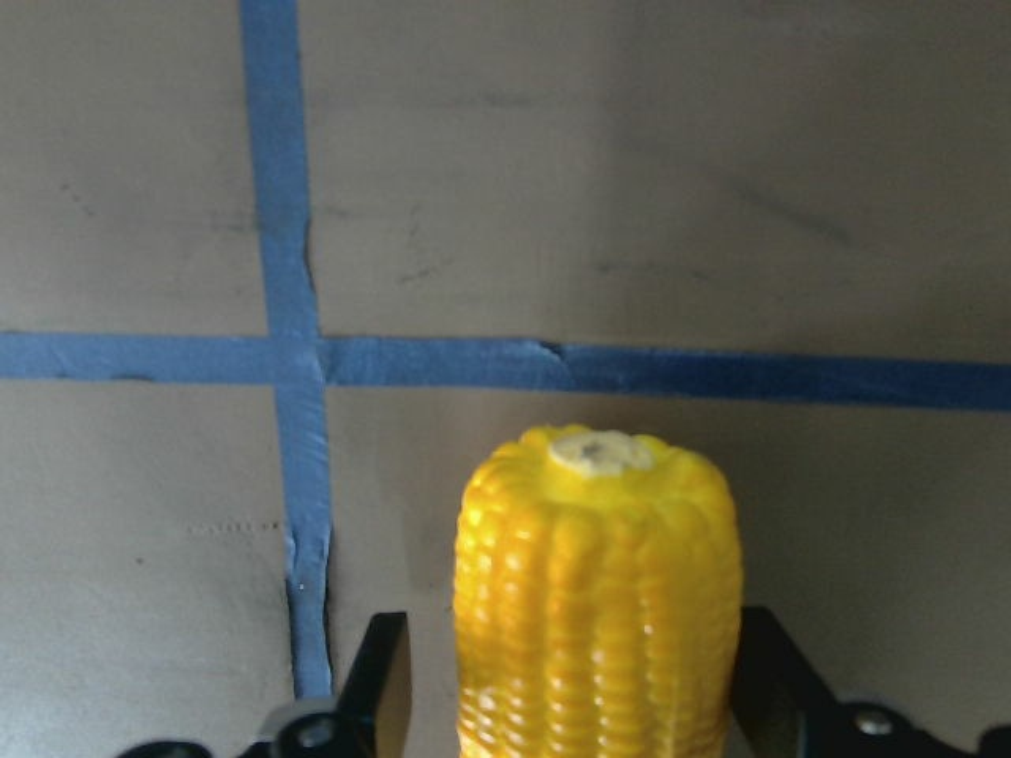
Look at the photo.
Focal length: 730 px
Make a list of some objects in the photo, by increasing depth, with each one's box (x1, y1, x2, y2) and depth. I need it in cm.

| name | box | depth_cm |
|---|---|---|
| blue tape | [240, 0, 332, 698] | 12.8 |
| blue tape | [321, 338, 1011, 411] | 14.8 |
| blue tape | [0, 333, 284, 384] | 15.1 |

